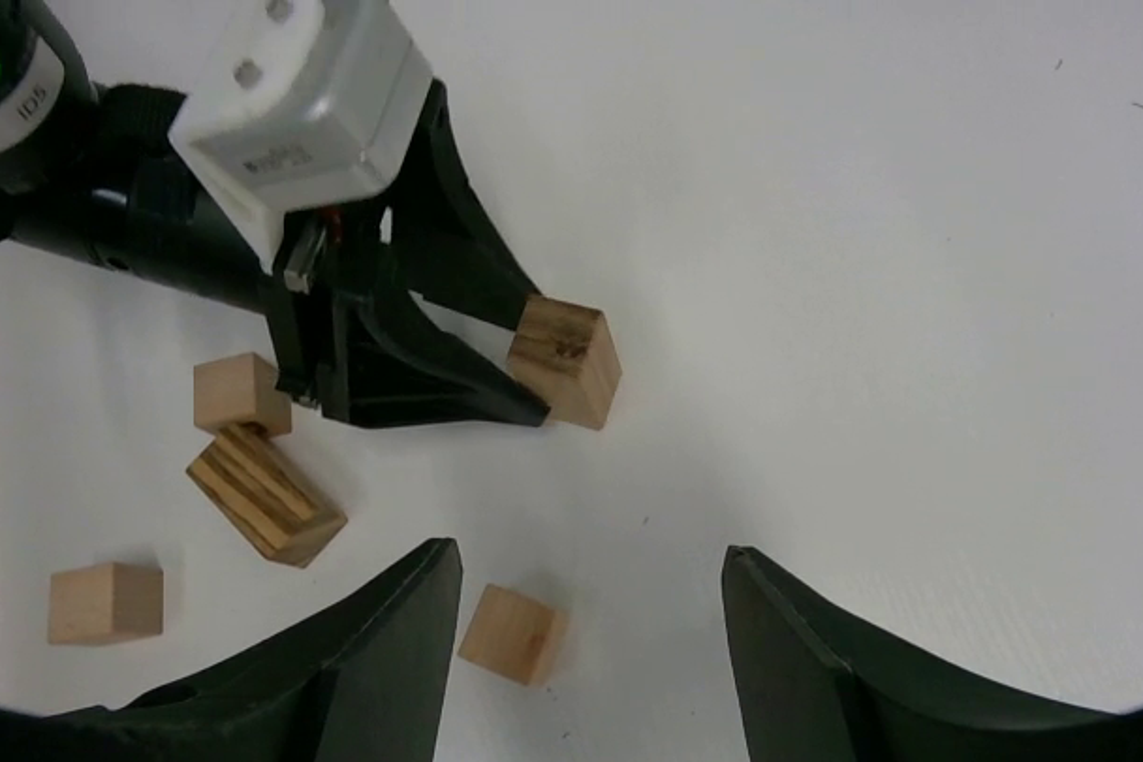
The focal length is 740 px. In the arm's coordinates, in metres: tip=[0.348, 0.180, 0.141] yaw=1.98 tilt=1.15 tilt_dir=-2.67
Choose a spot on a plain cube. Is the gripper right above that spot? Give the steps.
Plain cube: at (232, 386)
Going straight down, the gripper lands at: (639, 626)
Error right in the image ~ -0.174 m
Error up in the image ~ 0.103 m
Image right, in the arm's axes = (cos(yaw), sin(yaw)) = (cos(1.98), sin(1.98)) = (-0.398, 0.917)
Image up, in the arm's axes = (-sin(yaw), cos(yaw)) = (-0.917, -0.398)
Move = error right * image right + error up * image up = -0.174 * (-0.398, 0.917) + 0.103 * (-0.917, -0.398) = (-0.025, -0.201) m
New position = tip + move = (0.348, 0.180) + (-0.025, -0.201) = (0.323, -0.021) m
Length of the move = sqrt((-0.025)**2 + (-0.201)**2) = 0.203 m
Lined up (within 0.02 m)? 0.203 >= 0.02, so no
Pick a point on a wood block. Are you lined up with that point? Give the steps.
Wood block: at (561, 352)
Going straight down, the gripper lands at: (639, 626)
Error right in the image ~ -0.023 m
Error up in the image ~ 0.094 m
Image right, in the arm's axes = (cos(yaw), sin(yaw)) = (cos(1.98), sin(1.98)) = (-0.398, 0.917)
Image up, in the arm's axes = (-sin(yaw), cos(yaw)) = (-0.917, -0.398)
Move = error right * image right + error up * image up = -0.023 * (-0.398, 0.917) + 0.094 * (-0.917, -0.398) = (-0.077, -0.059) m
New position = tip + move = (0.348, 0.180) + (-0.077, -0.059) = (0.271, 0.121) m
Length of the move = sqrt((-0.077)**2 + (-0.059)**2) = 0.097 m
Lined up (within 0.02 m)? 0.097 >= 0.02, so no
